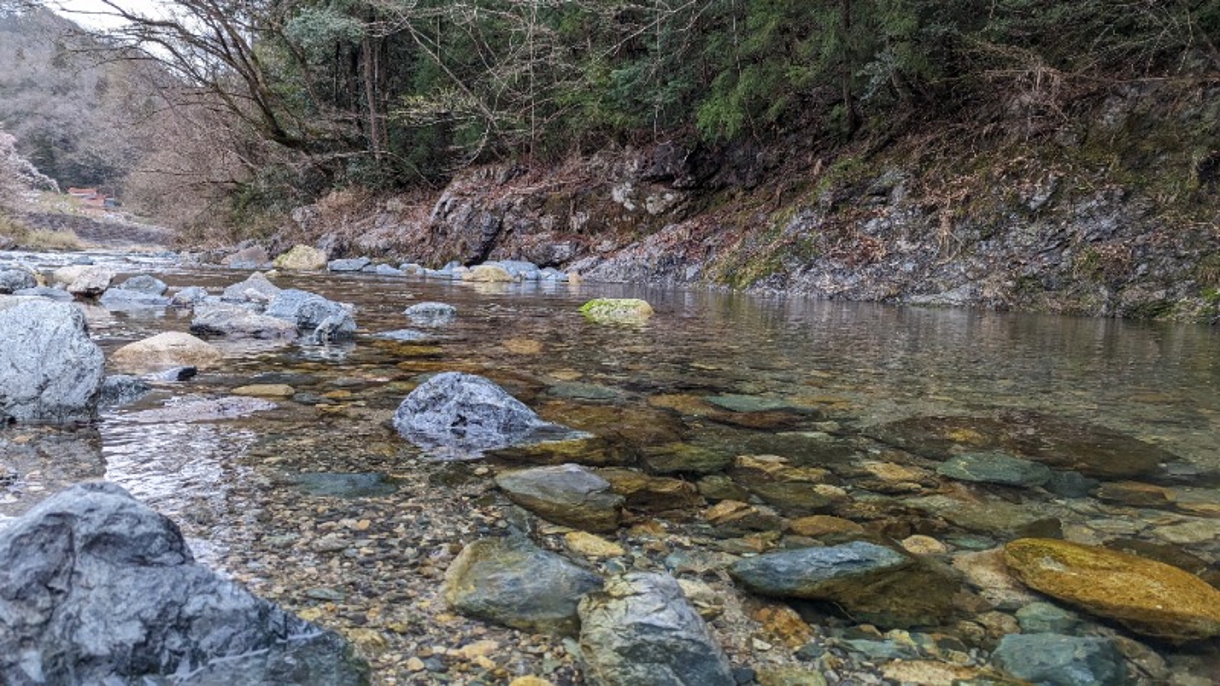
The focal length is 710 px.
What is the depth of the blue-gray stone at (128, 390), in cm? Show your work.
Opposite edges: (100, 389), (150, 389)
Real size: about 19.6 cm
Apparent size = 150 - 100 = 50 px
Depth = focal length * real size / apparent size = 710 * 19.6 / 50 = 278.3 cm
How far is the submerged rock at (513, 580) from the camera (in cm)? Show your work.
Opposite edges: (460, 551), (598, 590)
Real size: about 28.3 cm
Apparent size = sqrt((598 - 460)^2 + (590 - 551)^2) = 143 px
Depth = focal length * real size / apparent size = 710 * 28.3 / 143 = 140.5 cm
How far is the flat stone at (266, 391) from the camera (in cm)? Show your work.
Opposite edges: (231, 390), (294, 390)
Real size: about 27.3 cm
Apparent size = 294 - 231 = 63 px
Depth = focal length * real size / apparent size = 710 * 27.3 / 63 = 307.7 cm
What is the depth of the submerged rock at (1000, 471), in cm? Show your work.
Opposite edges: (939, 464), (1051, 475)
Real size: about 35.5 cm
Apparent size = sqrt((1051 - 939)^2 + (475 - 464)^2) = 113 px
Depth = focal length * real size / apparent size = 710 * 35.5 / 113 = 223.1 cm
